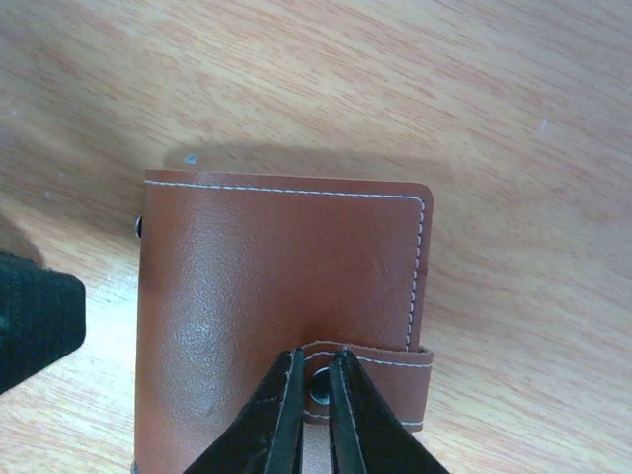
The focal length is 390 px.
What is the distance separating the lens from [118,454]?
124mm

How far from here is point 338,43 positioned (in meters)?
0.108

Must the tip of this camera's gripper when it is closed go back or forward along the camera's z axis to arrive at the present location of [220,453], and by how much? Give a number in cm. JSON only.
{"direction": "back", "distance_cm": 4.2}

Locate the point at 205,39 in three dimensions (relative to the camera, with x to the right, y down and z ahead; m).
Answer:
(-0.030, -0.054, 0.108)

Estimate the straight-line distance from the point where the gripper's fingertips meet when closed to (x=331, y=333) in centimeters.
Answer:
1.0

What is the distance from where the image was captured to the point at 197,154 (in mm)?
112

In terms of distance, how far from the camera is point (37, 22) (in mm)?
107

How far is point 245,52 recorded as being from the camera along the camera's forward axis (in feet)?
0.356

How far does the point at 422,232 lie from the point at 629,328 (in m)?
0.078

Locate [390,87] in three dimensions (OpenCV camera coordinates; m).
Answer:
(0.022, -0.042, 0.109)

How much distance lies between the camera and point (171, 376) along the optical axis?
0.101 metres

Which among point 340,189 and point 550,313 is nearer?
point 340,189

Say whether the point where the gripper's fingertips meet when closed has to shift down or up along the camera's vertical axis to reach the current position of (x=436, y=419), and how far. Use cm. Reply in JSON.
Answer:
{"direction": "down", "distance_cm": 2.5}

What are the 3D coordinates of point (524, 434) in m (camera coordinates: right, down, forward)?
(0.067, 0.064, 0.122)

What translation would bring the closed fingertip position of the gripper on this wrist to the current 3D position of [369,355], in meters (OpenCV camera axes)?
(0.014, -0.003, 0.004)

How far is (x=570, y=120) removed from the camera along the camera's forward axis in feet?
0.362

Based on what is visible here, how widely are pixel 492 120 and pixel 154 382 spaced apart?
0.388ft

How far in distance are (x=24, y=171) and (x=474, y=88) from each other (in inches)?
5.22

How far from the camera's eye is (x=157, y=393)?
0.336 ft

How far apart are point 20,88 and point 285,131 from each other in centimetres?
7.7

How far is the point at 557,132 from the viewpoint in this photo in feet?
0.364

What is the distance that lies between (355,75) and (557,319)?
95 mm

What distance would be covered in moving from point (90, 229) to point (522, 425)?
147 millimetres

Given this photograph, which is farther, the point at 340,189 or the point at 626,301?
the point at 626,301
